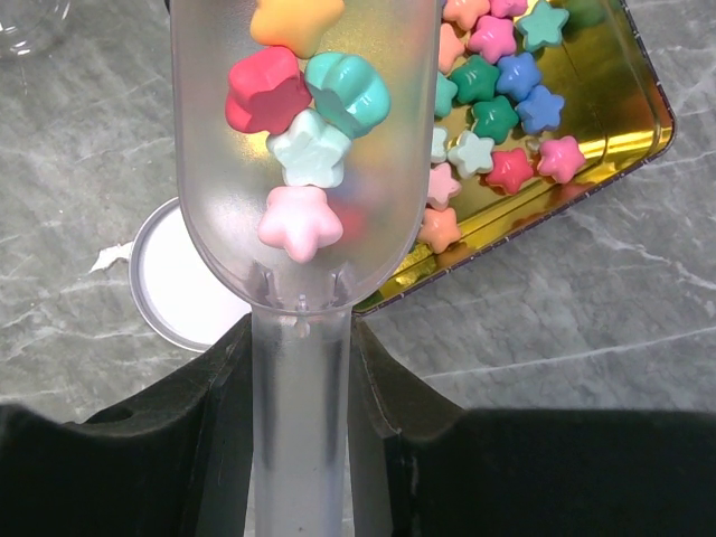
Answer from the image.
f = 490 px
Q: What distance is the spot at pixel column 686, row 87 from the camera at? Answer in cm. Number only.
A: 27
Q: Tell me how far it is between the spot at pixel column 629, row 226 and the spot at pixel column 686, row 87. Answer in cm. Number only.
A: 8
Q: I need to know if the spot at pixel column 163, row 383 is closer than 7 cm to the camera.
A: No.
